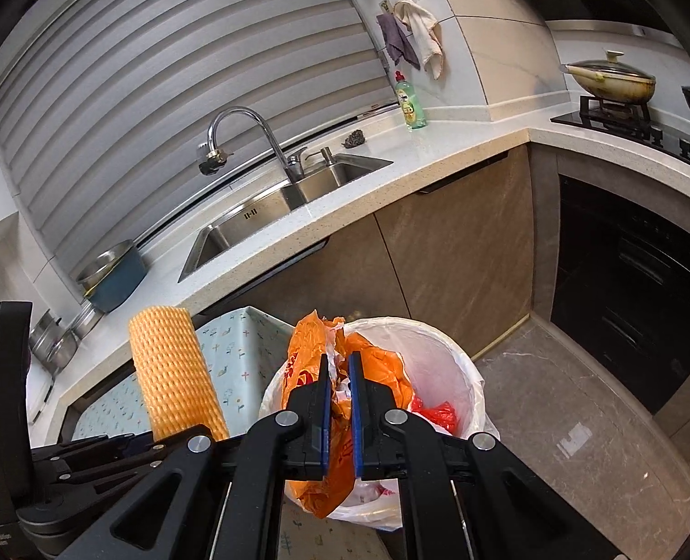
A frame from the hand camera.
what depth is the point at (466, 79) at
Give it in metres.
~0.643 metres
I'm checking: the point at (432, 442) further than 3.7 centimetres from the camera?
Yes
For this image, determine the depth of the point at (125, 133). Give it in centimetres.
~71.7 centimetres
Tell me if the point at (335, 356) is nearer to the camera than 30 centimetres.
Yes
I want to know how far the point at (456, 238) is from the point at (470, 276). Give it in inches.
~5.7 inches
